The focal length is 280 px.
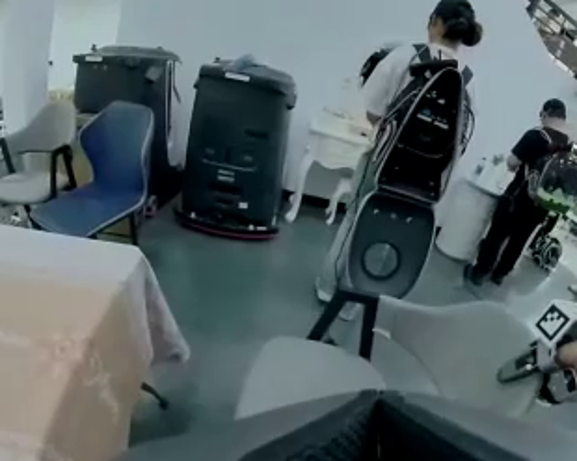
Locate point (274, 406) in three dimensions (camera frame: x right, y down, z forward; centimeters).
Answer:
(-5.0, 38.7, 57.4)

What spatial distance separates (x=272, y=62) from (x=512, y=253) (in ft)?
7.77

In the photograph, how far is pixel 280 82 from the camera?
4.920ft

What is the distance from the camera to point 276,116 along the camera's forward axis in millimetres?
1608

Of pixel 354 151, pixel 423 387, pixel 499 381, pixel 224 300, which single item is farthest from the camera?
pixel 354 151

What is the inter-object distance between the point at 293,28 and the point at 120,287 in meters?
2.13

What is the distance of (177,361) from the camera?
85.7 centimetres

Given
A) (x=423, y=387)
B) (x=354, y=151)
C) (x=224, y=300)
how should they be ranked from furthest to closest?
(x=354, y=151)
(x=224, y=300)
(x=423, y=387)

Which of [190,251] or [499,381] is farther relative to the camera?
[190,251]

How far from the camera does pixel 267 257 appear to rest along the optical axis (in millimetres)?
1786

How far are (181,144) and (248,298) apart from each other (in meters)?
1.40

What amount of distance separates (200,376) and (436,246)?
7.283 ft

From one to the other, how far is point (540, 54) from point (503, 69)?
17.30 inches

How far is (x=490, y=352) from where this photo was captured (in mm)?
430

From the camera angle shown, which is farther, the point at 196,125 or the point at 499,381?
the point at 196,125

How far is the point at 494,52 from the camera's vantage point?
1.75 m

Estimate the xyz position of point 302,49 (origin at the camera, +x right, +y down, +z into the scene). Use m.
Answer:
(0.037, -1.358, 1.974)

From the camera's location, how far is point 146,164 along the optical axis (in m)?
1.20

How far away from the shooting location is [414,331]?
2.044ft

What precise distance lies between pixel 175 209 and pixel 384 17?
203.5cm

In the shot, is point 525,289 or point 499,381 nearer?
point 499,381

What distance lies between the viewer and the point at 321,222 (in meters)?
2.31

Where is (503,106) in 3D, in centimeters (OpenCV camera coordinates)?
(182.0, -118.5, 192.7)
